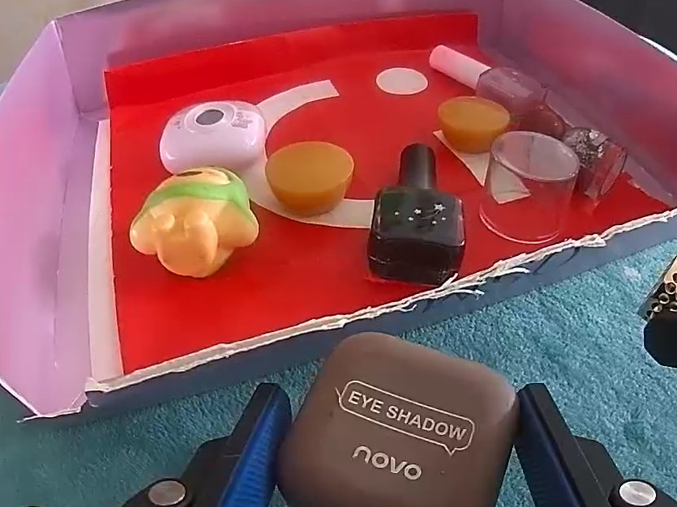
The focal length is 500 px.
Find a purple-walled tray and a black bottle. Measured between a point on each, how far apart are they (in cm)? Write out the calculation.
Purple-walled tray: at (13, 293), depth ≈ 13.0 cm
Black bottle: at (418, 227), depth ≈ 17.5 cm
Difference in the image plane ≈ 13.7 cm
Depth difference = 17.5 - 13.0 = 4.5 cm
Straight-line distance = sqrt(difference in the image plane^2 + depth difference^2) = sqrt(13.7^2 + 4.5^2) = 14.4 cm
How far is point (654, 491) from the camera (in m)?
0.073
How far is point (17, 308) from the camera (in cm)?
13.0
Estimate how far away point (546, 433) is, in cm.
9.5
